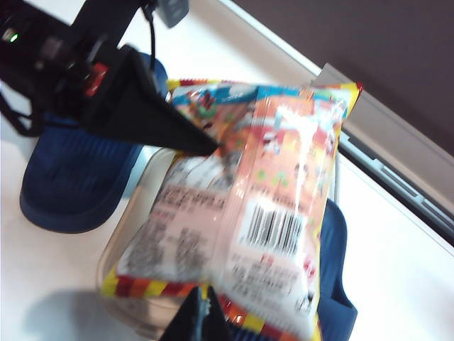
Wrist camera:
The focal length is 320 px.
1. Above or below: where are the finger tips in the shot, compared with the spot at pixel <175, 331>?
above
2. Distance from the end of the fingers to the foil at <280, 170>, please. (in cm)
10.6
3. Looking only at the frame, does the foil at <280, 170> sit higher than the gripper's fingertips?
yes
